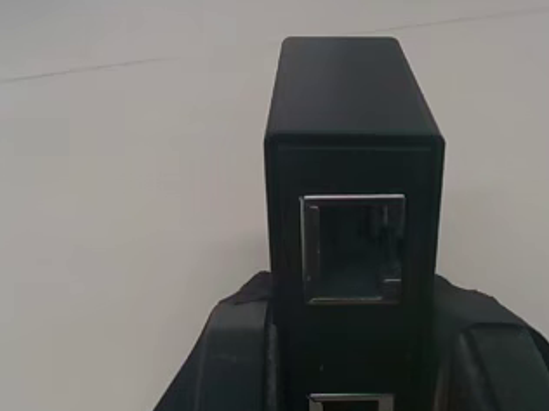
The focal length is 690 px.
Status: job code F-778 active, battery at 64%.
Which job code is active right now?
The active job code is F-778.
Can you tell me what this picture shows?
A dark, boxy device with a square metal-framed opening on its front is seen against a plain, pale surface.
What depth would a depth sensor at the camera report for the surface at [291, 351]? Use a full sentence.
In this image, the depth of the surface at [291, 351] is roughly 8.3 cm.
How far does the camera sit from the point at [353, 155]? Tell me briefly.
The point at [353, 155] is at a depth of 7.7 cm.
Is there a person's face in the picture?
No, there is no face in view.
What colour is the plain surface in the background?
Pale off-white
